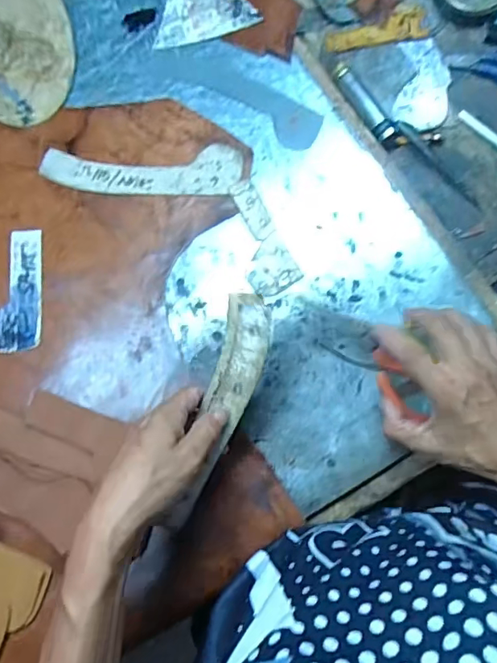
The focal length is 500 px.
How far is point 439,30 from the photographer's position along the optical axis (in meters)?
0.577

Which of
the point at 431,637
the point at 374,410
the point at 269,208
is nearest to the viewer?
the point at 431,637

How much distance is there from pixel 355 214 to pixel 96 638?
1.380 ft

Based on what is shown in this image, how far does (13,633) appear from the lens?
42.8 centimetres

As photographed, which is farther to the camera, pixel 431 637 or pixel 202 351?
pixel 202 351

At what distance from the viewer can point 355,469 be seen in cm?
45.3

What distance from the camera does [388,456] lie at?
1.476 feet

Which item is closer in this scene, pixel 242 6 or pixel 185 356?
pixel 185 356

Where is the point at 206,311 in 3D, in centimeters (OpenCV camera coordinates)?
(-4.2, -2.0, 49.9)

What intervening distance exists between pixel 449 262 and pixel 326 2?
0.348 m

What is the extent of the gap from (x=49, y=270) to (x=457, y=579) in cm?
43.8

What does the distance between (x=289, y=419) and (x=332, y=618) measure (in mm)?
192

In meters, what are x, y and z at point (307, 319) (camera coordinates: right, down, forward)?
(0.057, -0.011, 0.488)

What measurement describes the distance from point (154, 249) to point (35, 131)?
0.627 feet

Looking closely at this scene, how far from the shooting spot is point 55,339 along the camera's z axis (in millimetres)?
492

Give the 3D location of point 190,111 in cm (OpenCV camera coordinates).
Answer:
(-6.3, -23.7, 54.1)

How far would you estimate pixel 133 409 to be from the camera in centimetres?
47.5

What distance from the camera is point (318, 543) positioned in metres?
0.384

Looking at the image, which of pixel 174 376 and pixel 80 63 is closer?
pixel 174 376

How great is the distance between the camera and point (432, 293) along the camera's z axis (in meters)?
0.484

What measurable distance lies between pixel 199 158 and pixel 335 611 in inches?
16.89

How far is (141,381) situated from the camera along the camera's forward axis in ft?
1.582

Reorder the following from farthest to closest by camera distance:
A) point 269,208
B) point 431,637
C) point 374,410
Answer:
1. point 269,208
2. point 374,410
3. point 431,637
